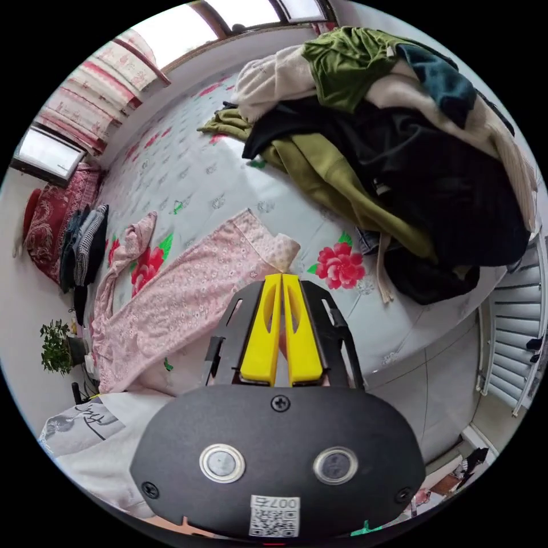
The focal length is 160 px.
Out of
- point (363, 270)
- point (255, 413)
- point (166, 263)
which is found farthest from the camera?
point (166, 263)

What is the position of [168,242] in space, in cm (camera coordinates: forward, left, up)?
(34.9, 26.5, 9.1)

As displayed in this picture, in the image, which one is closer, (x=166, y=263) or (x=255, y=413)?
(x=255, y=413)

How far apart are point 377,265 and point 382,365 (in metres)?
0.163

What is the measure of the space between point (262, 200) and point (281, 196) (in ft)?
0.123

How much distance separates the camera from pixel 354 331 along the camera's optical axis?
0.219m

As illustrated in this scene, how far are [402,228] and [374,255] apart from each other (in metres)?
0.077

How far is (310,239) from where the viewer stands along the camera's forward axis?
0.847 ft

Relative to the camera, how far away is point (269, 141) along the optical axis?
23.9 centimetres

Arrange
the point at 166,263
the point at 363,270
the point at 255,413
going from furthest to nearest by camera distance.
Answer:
the point at 166,263
the point at 363,270
the point at 255,413

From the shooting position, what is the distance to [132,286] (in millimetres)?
382

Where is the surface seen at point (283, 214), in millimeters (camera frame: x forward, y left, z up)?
(276, -20, 116)

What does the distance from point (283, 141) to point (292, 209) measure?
129mm

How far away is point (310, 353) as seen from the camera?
0.067m

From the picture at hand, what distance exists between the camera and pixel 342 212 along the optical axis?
224mm

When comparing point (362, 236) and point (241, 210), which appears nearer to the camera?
point (362, 236)

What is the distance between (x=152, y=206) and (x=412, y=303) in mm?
710

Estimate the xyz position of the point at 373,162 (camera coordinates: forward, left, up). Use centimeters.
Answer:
(14.4, -12.3, 14.2)

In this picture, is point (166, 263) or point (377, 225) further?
point (166, 263)

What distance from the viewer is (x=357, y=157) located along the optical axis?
164 millimetres

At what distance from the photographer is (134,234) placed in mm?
320

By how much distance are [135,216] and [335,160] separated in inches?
26.19

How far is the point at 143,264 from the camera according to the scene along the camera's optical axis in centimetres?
37.3
